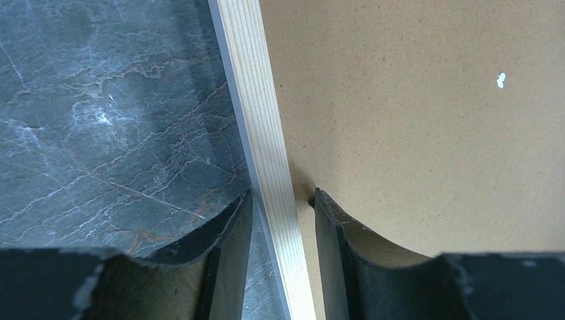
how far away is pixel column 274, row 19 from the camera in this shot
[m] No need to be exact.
about 0.12 m
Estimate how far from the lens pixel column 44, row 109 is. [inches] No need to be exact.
about 4 in
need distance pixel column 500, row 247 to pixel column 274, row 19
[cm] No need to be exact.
about 26 cm
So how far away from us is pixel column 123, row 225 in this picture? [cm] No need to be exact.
about 13 cm
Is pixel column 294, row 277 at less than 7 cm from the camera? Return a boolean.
false
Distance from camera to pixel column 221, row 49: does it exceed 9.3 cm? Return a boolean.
true
